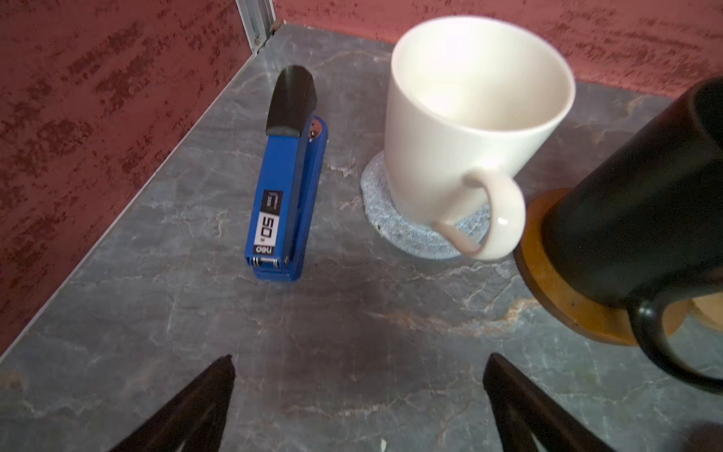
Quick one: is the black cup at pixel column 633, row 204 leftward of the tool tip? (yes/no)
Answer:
No.
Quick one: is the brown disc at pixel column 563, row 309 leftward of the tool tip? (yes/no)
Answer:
No.
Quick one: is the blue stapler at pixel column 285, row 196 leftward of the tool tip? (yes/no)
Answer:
Yes.
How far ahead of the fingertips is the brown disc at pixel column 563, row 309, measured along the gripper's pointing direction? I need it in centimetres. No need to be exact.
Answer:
6 centimetres.
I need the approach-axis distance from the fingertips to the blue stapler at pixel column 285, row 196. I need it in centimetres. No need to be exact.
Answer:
9 centimetres.
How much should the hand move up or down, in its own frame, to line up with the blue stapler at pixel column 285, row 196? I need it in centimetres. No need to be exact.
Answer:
3 centimetres up.
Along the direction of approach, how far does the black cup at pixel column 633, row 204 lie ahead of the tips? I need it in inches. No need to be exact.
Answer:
2 inches.
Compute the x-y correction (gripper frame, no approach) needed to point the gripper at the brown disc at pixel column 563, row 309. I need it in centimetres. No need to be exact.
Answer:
13 centimetres right, 3 centimetres down.
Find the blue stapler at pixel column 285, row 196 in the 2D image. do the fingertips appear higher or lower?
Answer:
Lower.
